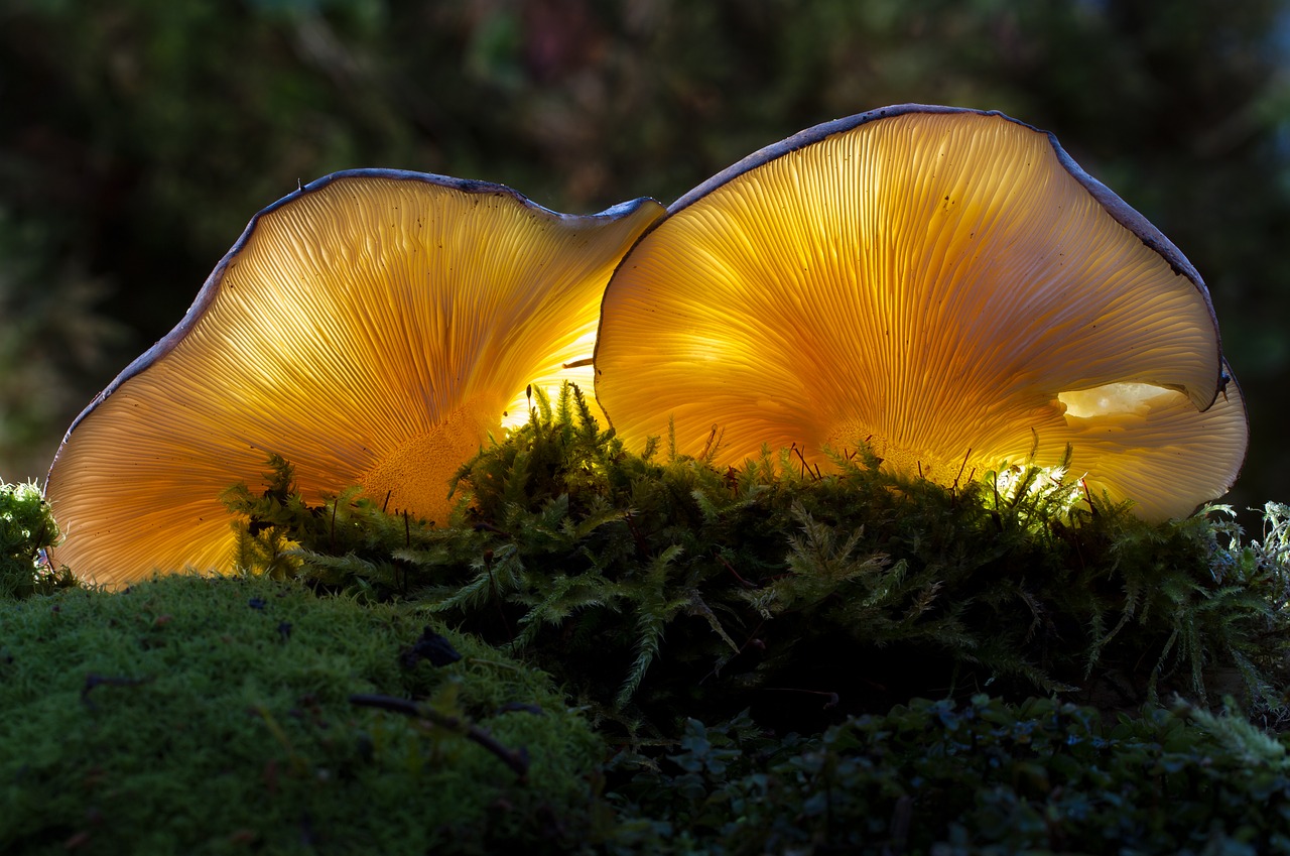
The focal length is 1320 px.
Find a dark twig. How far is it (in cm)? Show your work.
Location: (449, 725)
Endpoints: (350, 696), (528, 760)
Apparent size = sqrt((528 - 350)**2 + (760 - 696)**2) = 189 px
True size ~ 1.9 cm
Distance from the camera = focal length * true size / apparent size = 1320 * 1.9 / 189 = 13.3 cm
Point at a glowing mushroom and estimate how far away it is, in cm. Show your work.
Location: (925, 317)
Endpoints: (616, 275), (1219, 358)
Apparent size = sqrt((1219 - 616)**2 + (358 - 275)**2) = 609 px
True size ~ 8.1 cm
Distance from the camera = focal length * true size / apparent size = 1320 * 8.1 / 609 = 17.6 cm
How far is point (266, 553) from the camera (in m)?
0.18
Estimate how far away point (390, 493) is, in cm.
18.9
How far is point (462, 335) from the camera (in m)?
0.18
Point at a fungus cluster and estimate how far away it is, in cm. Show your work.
Location: (687, 340)
Endpoints: (92, 403), (1202, 285)
Apparent size = sqrt((1202 - 92)**2 + (403 - 285)**2) = 1116 px
True size ~ 15.1 cm
Distance from the camera = focal length * true size / apparent size = 1320 * 15.1 / 1116 = 17.9 cm
